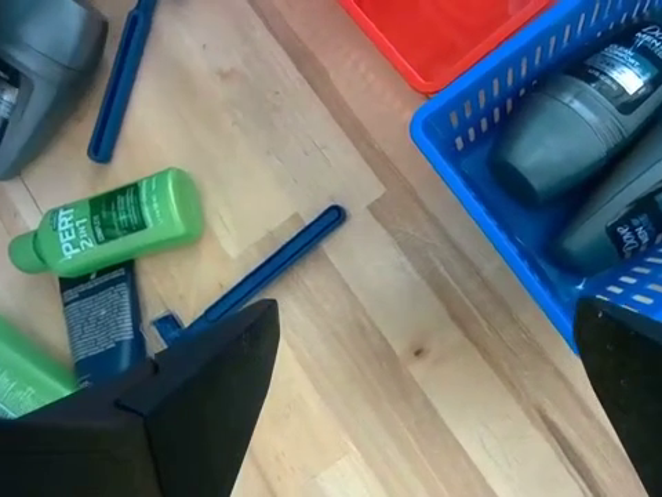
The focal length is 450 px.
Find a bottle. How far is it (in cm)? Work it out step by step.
Location: (128, 222)
Opposite edges: (14, 263), (198, 199)
Apparent size = √((198 − 14)² + (263 − 199)²) = 195 px
Real size ≈ 10.1 cm
Depth = focal length × real size / apparent size = 450 × 10.1 / 195 = 23.3 cm
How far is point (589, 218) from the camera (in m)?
0.182
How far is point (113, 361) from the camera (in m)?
0.219
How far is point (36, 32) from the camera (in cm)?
22.1
